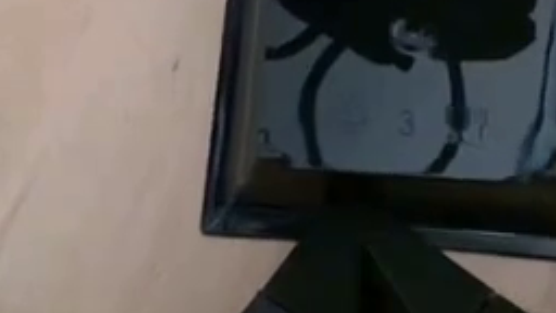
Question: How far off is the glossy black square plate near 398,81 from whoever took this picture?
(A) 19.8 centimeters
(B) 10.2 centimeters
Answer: (B)

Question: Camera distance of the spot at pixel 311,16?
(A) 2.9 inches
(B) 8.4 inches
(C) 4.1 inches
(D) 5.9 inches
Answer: (C)

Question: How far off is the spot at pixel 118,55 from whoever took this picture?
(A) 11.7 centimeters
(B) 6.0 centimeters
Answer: (A)

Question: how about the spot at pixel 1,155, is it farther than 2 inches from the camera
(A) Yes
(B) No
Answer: (A)

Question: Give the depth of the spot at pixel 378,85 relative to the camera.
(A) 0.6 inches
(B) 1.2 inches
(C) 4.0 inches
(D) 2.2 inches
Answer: (C)

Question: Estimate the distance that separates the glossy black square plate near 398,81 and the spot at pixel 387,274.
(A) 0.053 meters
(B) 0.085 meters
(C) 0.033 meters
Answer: (C)

